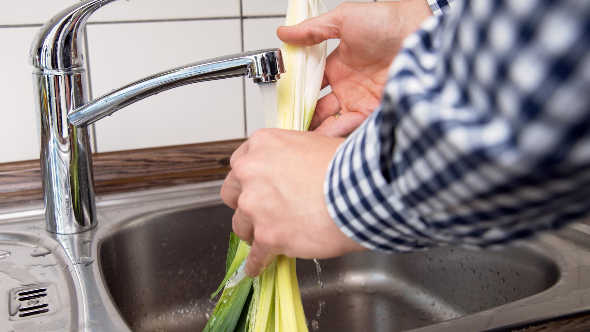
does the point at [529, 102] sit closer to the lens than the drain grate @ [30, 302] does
Yes

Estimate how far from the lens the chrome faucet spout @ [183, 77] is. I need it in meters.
Approx. 0.591 metres

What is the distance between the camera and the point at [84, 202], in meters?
Approx. 0.664 metres

